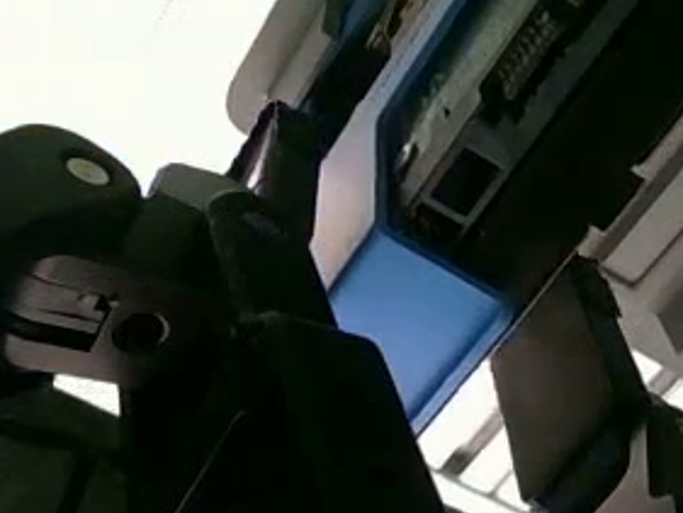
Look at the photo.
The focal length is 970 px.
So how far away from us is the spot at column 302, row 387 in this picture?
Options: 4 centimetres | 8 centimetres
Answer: 8 centimetres
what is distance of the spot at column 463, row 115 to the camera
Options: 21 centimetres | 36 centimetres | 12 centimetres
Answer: 12 centimetres
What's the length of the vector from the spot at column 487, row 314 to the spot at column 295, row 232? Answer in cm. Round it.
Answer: 3 centimetres.
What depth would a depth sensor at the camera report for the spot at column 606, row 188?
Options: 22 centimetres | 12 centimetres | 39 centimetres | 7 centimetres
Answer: 12 centimetres
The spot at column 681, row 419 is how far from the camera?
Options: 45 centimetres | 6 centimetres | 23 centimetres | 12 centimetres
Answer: 12 centimetres
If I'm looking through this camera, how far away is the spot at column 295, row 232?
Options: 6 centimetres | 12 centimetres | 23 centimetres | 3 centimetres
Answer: 12 centimetres
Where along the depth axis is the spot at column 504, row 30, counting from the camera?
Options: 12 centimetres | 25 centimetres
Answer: 12 centimetres
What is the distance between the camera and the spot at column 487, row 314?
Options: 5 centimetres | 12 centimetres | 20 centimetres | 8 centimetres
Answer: 12 centimetres
